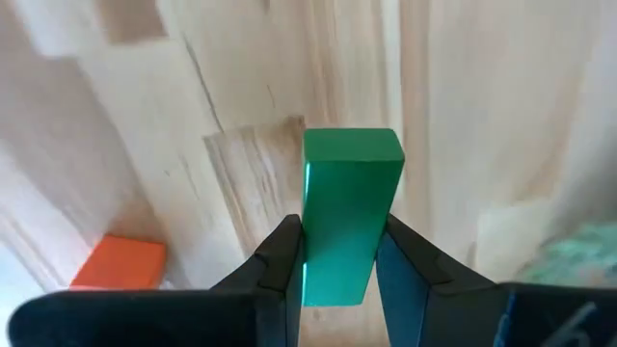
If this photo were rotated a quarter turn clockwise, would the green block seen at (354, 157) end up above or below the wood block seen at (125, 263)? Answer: below
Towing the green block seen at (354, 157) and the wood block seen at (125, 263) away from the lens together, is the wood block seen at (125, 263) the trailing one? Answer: no
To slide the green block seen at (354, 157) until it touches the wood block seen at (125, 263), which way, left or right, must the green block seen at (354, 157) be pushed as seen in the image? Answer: left
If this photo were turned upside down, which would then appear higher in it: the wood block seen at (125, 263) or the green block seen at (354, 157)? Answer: the wood block
